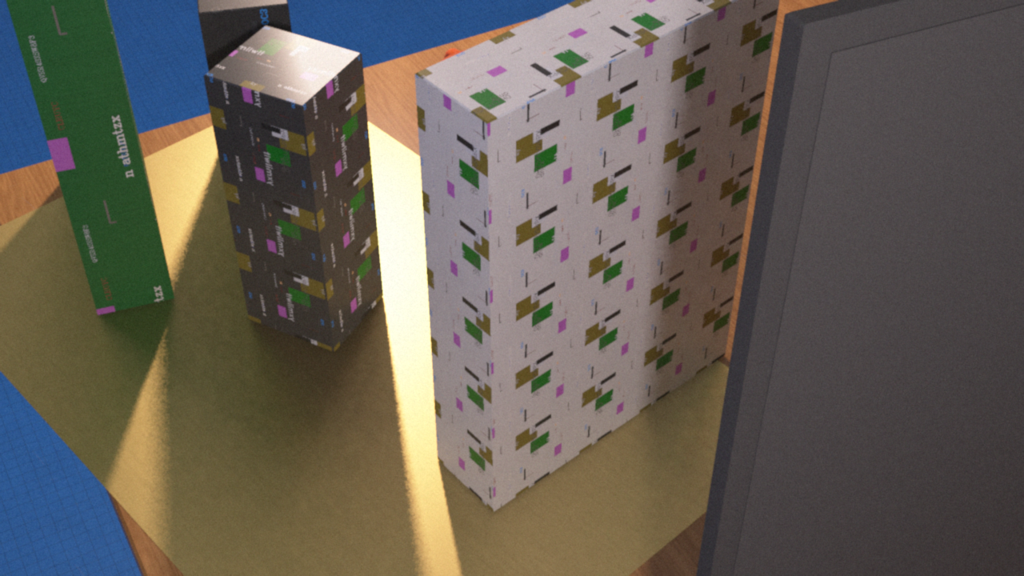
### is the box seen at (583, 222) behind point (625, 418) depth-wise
No

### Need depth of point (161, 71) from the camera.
About 245.2 cm

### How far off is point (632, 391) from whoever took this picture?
About 85.2 cm

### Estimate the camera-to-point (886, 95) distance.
About 33.0 cm

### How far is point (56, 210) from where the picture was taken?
About 103.3 cm

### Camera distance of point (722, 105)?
About 74.4 cm

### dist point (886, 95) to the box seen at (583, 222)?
About 38.8 cm

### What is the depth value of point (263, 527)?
About 80.7 cm

